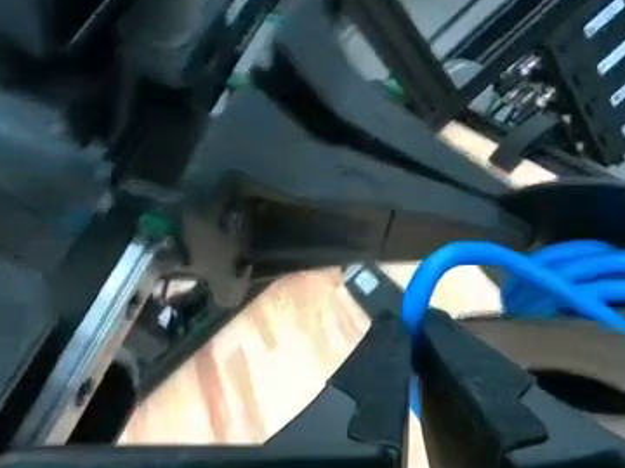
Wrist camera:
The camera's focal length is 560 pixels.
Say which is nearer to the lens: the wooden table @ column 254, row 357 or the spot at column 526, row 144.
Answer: the spot at column 526, row 144
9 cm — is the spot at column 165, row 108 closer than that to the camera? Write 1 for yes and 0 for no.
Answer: 0
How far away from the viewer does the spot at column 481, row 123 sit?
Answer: about 49.7 cm
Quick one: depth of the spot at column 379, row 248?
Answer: about 13.9 cm
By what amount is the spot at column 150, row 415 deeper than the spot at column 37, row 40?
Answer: about 42.3 cm
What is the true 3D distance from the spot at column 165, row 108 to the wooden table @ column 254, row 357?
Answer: about 39.0 cm
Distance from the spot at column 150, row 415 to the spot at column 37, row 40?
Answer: about 48.2 cm
